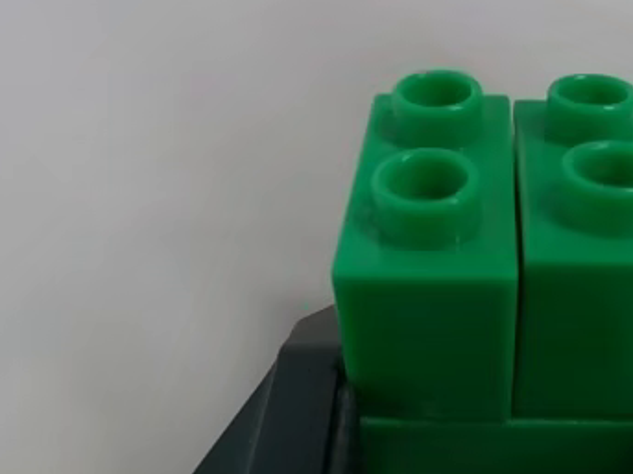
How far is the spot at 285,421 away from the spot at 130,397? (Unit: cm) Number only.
3.8

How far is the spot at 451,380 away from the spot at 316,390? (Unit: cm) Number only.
1.3

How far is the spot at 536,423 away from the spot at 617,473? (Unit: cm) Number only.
1.2

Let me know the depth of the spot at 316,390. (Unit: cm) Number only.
7.2

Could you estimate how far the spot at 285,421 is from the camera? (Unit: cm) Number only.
6.8

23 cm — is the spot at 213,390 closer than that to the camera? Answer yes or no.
Yes.

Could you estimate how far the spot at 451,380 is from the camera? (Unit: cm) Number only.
6.8

